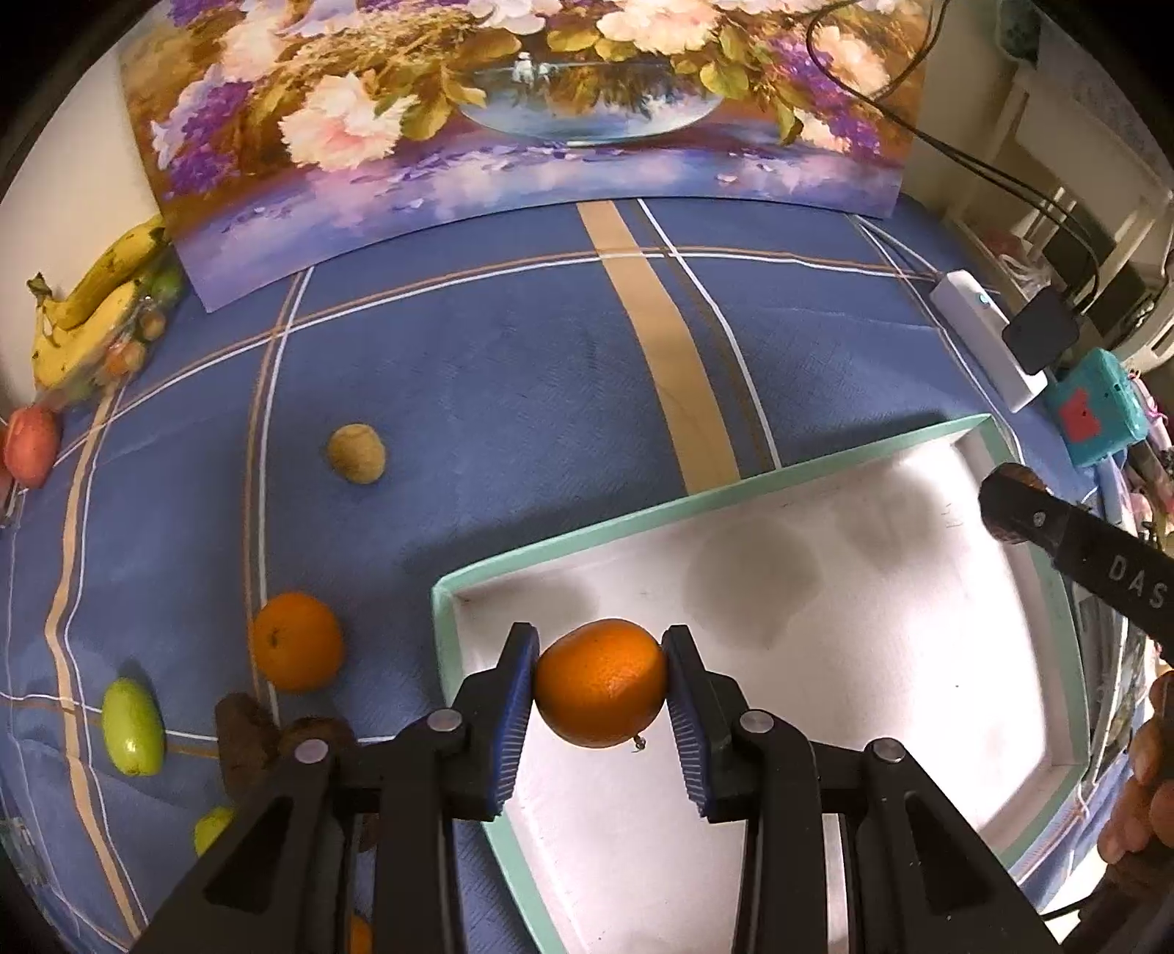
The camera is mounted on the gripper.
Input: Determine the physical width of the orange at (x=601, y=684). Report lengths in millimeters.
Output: roughly 31 millimeters
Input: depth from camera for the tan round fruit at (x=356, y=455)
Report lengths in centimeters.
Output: roughly 16.1 centimeters
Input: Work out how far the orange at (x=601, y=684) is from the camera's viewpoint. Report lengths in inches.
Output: roughly 3.7 inches
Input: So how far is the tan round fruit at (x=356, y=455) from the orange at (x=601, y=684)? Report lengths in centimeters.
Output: roughly 13.3 centimeters
